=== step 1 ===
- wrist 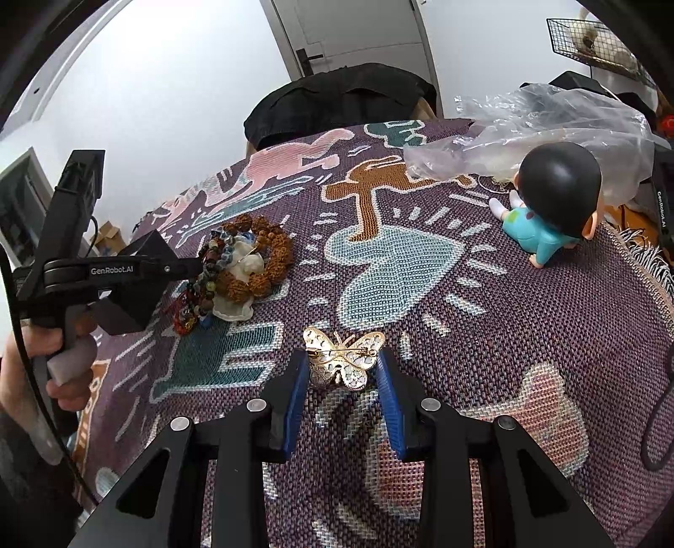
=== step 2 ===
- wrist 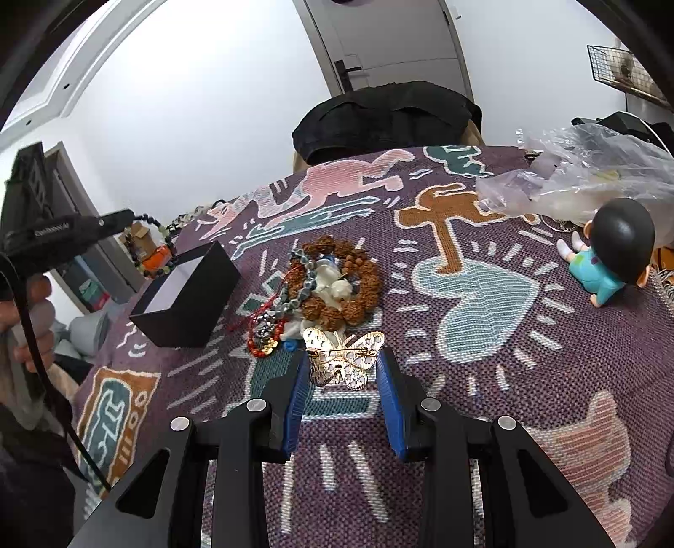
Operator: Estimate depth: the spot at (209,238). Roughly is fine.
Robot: I'd estimate 48 centimetres.
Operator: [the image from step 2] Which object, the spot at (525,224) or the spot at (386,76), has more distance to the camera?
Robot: The spot at (386,76) is deeper.
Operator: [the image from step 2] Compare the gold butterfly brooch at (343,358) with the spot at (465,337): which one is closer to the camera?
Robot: the gold butterfly brooch at (343,358)
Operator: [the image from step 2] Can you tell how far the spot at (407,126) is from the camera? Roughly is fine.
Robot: Depth: 51 centimetres.
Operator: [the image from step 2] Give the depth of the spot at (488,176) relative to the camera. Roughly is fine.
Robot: It's roughly 32 centimetres from the lens.
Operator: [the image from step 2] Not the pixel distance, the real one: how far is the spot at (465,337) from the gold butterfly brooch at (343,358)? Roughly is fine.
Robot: Straight line: 10 centimetres.
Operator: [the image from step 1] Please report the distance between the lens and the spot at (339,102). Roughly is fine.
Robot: I'd estimate 52 centimetres.
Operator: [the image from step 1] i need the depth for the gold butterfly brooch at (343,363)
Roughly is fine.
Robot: Its depth is about 12 centimetres.
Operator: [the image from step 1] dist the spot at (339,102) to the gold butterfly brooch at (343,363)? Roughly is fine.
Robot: Looks like 64 centimetres.
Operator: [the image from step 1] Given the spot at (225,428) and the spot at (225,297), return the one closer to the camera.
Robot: I'd say the spot at (225,428).
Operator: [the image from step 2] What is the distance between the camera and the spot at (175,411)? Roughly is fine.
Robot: Depth: 19 centimetres.
